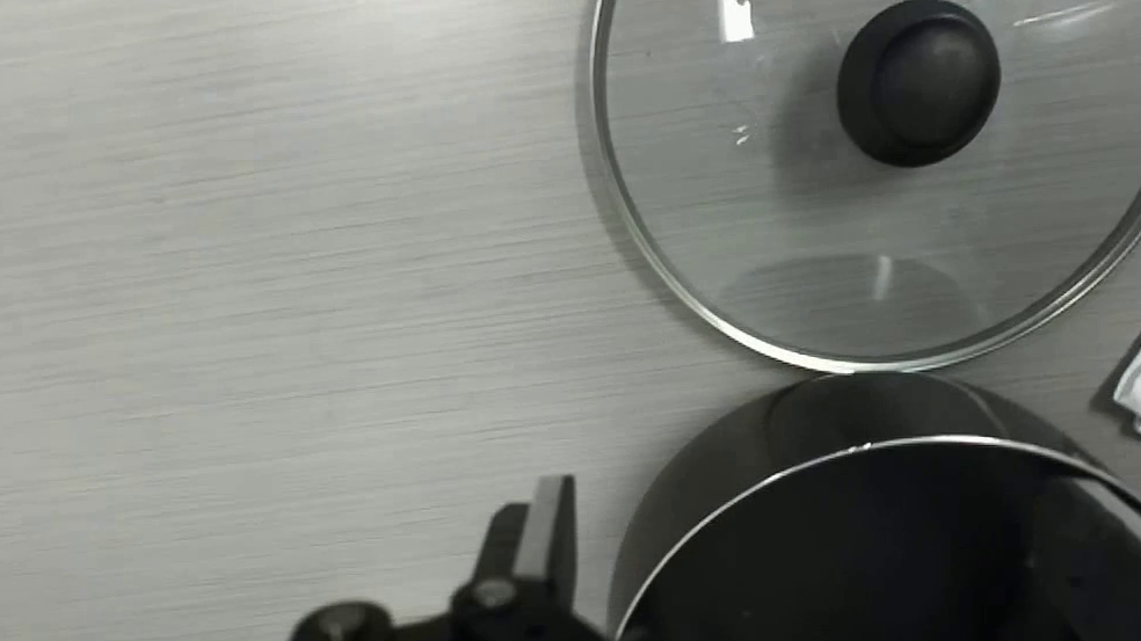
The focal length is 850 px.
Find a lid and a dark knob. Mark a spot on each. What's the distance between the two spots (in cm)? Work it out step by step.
Lid: pixel (893, 159), depth ≈ 32.5 cm
Dark knob: pixel (918, 70), depth ≈ 29.7 cm
Gap across the image ≈ 2.3 cm
Depth gap = 32.5 − 29.7 = 2.8 cm
Distance = √(gap across the image² + depth gap²) = √(2.3² + 2.8²) = 3.6 cm
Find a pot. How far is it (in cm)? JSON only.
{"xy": [826, 565], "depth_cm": 41.7}
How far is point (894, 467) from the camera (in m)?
0.40
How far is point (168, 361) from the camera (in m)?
0.40
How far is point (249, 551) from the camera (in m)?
0.43
